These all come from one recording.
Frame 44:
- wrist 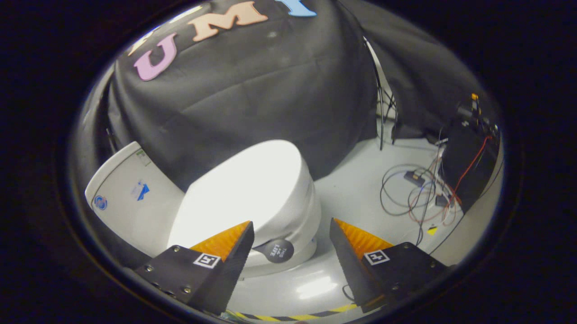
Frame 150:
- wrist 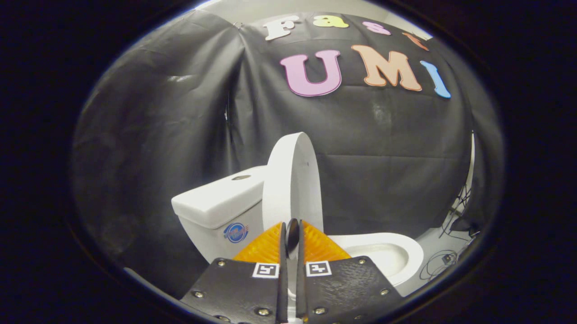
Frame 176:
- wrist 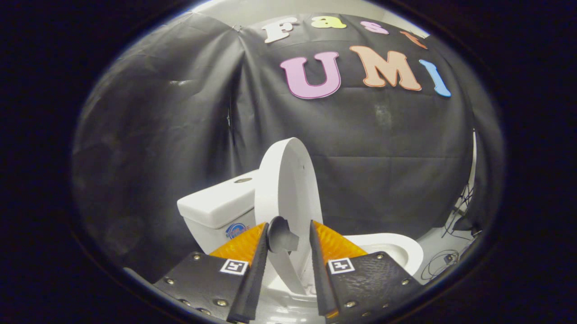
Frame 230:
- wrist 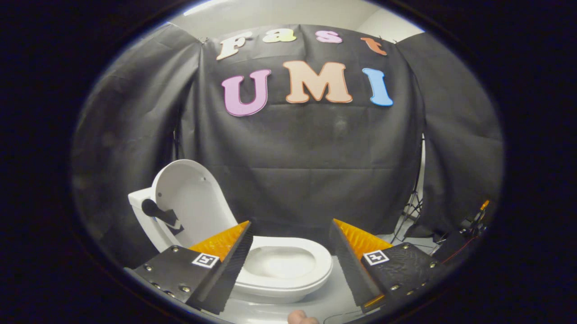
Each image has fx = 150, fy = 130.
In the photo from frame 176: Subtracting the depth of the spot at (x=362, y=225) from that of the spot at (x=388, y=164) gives -10.7 cm.
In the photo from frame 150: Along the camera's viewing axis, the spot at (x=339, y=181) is 72.7 cm out.
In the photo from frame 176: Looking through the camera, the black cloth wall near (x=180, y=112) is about 44.6 cm away.
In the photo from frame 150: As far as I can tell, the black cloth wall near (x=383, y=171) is 64.0 cm from the camera.
